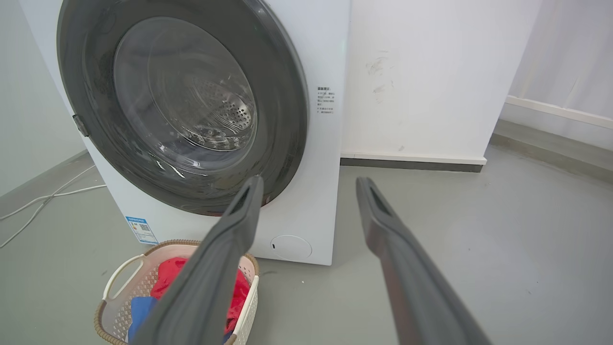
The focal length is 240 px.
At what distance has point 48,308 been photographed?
582mm

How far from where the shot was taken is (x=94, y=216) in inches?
35.11

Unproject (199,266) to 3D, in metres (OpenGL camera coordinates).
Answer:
(-0.031, -0.029, -0.068)

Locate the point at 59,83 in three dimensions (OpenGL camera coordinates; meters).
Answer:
(-0.495, 0.170, -0.451)

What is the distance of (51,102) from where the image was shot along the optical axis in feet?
3.295

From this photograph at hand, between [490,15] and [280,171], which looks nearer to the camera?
[280,171]

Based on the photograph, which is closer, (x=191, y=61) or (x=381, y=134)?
(x=191, y=61)

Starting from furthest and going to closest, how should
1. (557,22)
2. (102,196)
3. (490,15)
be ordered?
(557,22)
(102,196)
(490,15)

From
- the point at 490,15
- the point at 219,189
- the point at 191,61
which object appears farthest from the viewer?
the point at 490,15

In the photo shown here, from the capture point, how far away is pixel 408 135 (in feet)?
3.423

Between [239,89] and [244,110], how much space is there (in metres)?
0.047

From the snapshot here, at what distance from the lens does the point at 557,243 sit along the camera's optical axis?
2.414 feet

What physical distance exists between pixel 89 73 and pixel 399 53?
0.927m

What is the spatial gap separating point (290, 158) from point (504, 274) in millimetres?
725

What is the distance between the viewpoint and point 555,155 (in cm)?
116.8

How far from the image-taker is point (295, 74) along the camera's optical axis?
35.1 cm

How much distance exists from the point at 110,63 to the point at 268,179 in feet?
1.211

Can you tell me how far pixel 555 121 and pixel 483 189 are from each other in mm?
934

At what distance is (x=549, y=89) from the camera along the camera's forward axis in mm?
1322

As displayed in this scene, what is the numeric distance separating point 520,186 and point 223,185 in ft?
4.059

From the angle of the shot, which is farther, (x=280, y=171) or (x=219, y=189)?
(x=219, y=189)

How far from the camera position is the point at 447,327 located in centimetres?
5.3

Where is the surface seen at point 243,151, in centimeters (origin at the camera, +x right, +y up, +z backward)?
(-13.2, 3.6, -50.8)
